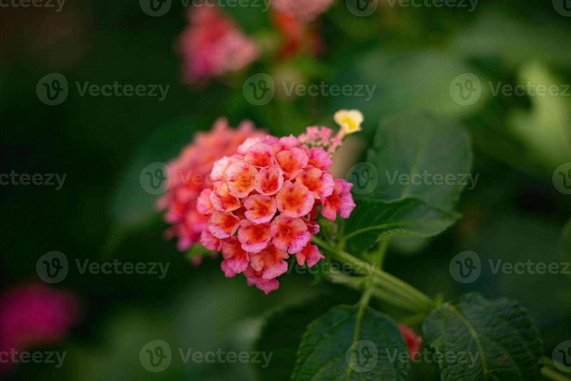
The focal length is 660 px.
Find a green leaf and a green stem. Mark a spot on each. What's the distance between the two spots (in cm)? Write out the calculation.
Green leaf: pixel (393, 221), depth ≈ 13.3 cm
Green stem: pixel (383, 278), depth ≈ 14.5 cm
Difference in the image plane ≈ 1.3 cm
Depth difference = 14.5 - 13.3 = 1.2 cm
Distance = sqrt(difference in the image plane^2 + depth difference^2) = sqrt(1.3^2 + 1.2^2) = 1.8 cm
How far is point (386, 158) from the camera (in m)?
0.152
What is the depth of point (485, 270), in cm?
18.3
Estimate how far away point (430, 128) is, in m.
0.155
